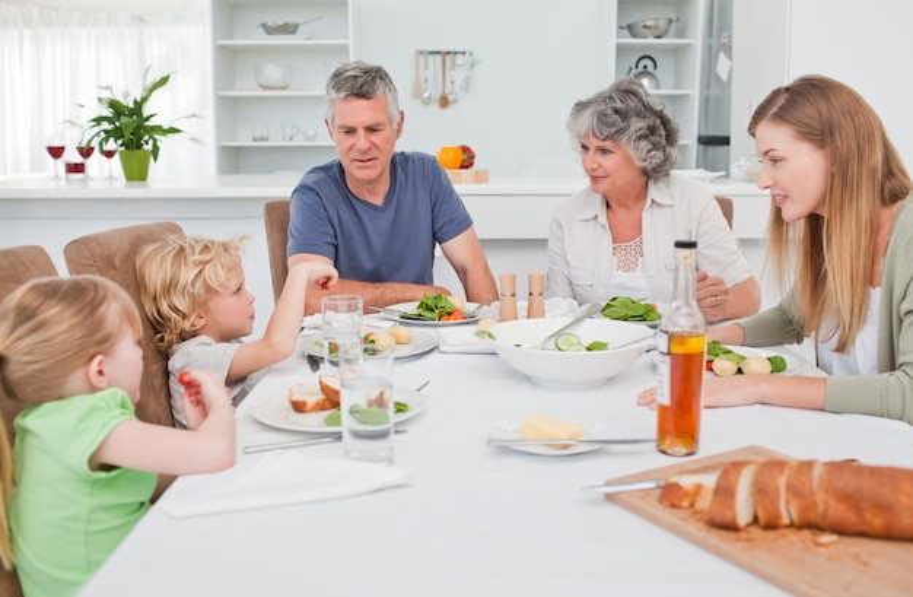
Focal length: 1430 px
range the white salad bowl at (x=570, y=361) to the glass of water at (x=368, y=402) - 0.46 m
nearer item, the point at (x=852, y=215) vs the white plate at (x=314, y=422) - the white plate at (x=314, y=422)
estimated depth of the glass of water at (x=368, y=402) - 1.86 m
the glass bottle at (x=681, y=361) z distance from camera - 1.86 m
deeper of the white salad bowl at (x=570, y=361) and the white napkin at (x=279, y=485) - the white salad bowl
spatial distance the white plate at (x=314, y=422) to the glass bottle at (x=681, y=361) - 0.55 m
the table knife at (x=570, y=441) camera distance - 1.91 m
